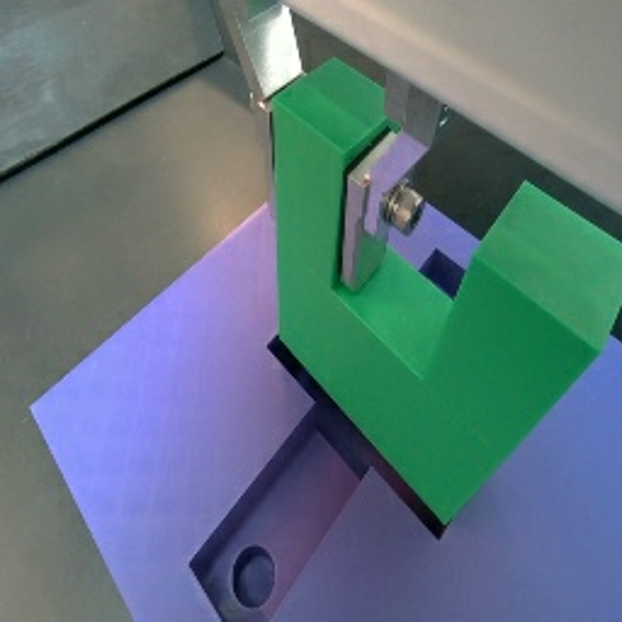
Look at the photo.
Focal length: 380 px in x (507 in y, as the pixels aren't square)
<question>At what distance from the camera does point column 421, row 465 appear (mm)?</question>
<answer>153 mm</answer>
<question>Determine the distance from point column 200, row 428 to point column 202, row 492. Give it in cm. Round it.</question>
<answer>2 cm</answer>
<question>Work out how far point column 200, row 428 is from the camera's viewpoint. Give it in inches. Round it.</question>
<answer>7 in</answer>
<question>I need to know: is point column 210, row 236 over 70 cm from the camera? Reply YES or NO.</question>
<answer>NO</answer>
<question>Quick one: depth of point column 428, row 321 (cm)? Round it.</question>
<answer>14 cm</answer>
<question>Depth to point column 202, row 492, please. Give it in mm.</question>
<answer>163 mm</answer>
